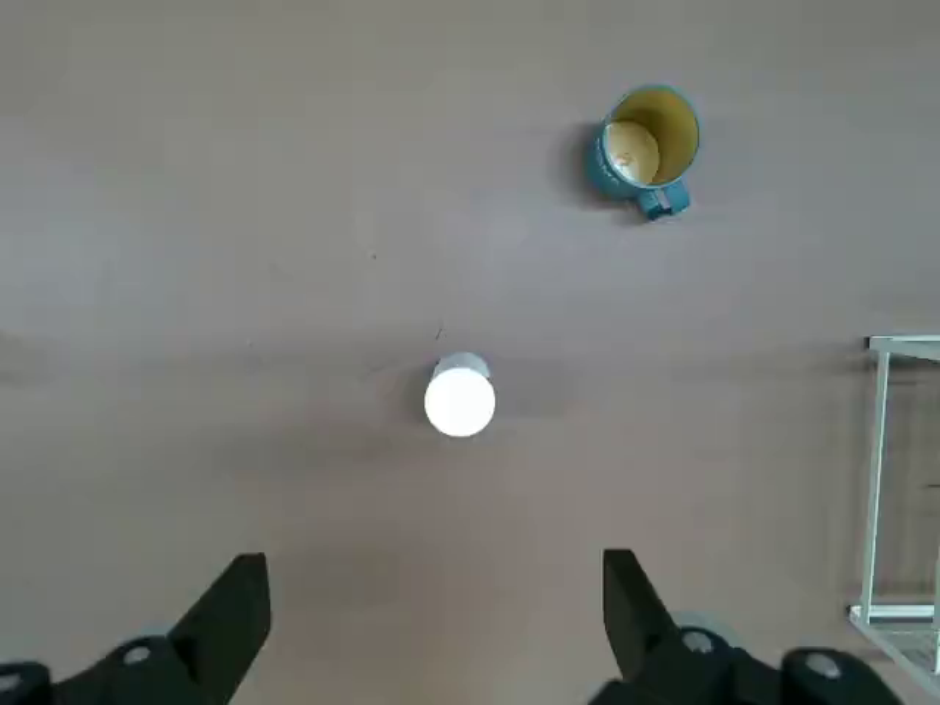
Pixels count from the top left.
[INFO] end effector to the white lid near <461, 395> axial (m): 0.306
